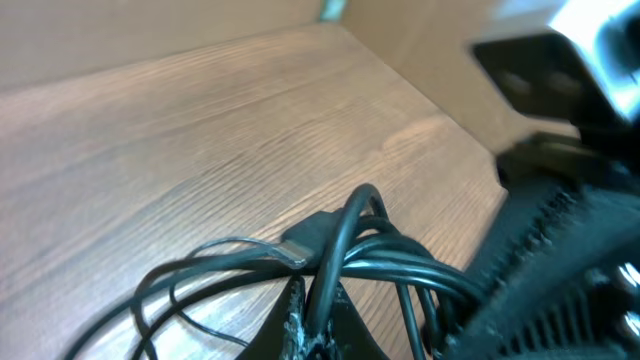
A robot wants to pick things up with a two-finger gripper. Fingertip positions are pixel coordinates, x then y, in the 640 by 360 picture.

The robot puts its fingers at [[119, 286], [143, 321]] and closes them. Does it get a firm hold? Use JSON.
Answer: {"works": true}

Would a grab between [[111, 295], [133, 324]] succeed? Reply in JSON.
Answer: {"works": true}

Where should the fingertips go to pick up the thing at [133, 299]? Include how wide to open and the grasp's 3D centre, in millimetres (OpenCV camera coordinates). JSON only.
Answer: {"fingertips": [[116, 295], [129, 321]], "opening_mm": 33, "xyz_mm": [-215, 138, 350]}

